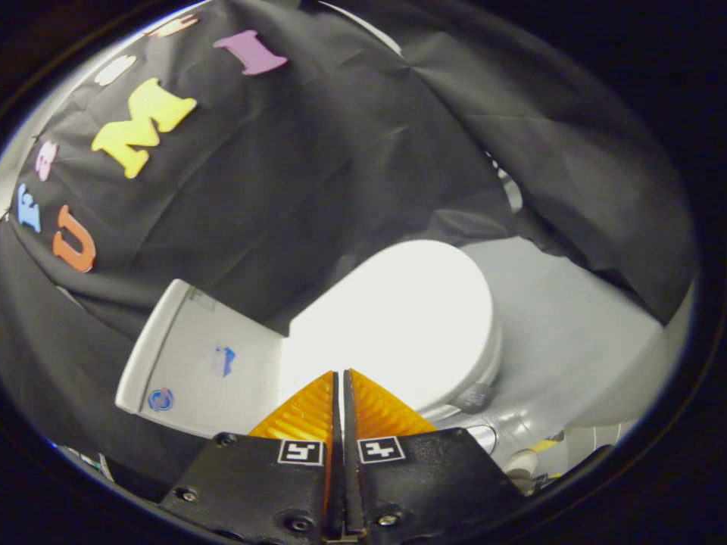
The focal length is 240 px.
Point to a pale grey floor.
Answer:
(572, 333)

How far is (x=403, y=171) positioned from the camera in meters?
0.913

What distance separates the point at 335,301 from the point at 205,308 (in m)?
0.295

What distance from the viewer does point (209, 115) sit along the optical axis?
1.739ft

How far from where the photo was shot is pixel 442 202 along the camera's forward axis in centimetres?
98.2

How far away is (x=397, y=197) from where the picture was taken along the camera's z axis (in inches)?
39.08

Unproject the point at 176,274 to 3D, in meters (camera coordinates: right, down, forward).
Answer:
(-0.791, 0.006, 0.818)

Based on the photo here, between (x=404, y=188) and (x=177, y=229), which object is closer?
(x=177, y=229)

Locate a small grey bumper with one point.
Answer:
(474, 397)

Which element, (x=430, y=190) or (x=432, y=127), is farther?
(x=430, y=190)

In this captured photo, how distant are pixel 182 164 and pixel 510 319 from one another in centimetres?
124.7

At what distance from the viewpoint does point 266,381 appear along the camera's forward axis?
460mm

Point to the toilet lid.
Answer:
[402, 318]

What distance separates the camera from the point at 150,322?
1.012 feet

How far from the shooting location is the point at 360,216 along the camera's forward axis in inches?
40.48

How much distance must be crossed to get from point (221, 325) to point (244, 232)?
1.783 feet

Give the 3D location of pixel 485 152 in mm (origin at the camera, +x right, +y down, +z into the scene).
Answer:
(468, -508, 717)

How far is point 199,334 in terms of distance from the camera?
0.395 meters

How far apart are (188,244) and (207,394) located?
0.738 metres

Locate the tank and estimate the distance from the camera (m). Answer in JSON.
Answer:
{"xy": [201, 363], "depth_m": 0.355}
